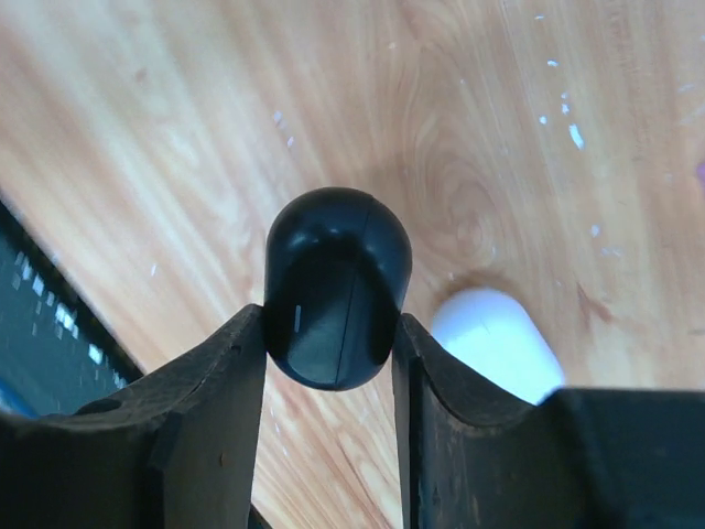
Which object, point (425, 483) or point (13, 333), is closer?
point (425, 483)

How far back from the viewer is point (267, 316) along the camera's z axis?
13.3 cm

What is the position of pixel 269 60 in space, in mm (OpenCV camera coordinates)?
(-28, -68, 157)

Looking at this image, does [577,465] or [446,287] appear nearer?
[577,465]

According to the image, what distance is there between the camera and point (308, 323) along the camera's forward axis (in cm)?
12.7

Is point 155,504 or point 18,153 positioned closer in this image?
point 155,504

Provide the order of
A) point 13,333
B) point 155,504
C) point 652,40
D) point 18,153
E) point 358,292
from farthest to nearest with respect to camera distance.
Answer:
point 13,333, point 18,153, point 652,40, point 358,292, point 155,504

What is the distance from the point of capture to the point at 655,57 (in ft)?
0.492

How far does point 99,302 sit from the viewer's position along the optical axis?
0.688 ft

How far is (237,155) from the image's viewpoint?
0.570 feet

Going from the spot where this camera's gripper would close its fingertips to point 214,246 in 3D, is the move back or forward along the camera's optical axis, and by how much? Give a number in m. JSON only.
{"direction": "forward", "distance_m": 0.043}

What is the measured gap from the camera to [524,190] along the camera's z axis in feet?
0.569

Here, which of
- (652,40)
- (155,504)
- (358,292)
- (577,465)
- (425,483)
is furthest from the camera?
(652,40)

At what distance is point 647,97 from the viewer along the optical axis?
156 millimetres

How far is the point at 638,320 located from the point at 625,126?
0.084m

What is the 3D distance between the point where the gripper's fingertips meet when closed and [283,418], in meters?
0.110

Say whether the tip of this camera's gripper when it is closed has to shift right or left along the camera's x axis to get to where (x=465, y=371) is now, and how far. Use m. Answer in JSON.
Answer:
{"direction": "right", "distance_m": 0.030}

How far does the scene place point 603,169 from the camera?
0.168 metres

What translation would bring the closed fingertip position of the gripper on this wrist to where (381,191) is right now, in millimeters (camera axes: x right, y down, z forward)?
(18, -45, 28)

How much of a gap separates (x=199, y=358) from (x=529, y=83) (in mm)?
133

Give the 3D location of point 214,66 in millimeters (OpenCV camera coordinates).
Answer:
(-47, -67, 159)

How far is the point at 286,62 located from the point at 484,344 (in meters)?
0.124

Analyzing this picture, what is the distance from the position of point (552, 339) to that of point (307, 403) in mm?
117

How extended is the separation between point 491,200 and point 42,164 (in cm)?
17.2

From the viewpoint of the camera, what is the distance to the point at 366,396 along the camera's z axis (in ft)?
0.743

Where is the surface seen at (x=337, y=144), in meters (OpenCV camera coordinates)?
(-0.005, -0.043, 0.170)

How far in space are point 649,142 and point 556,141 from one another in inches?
1.24
